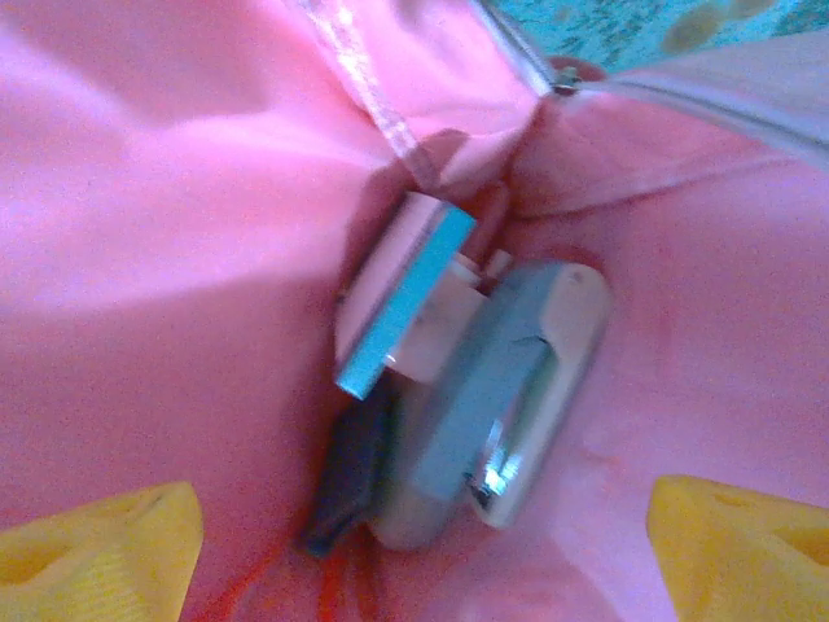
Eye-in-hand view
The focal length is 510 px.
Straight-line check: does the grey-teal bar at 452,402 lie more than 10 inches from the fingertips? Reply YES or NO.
NO
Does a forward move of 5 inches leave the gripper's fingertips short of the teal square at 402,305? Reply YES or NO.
NO
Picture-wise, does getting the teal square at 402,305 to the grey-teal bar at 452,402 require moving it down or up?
down
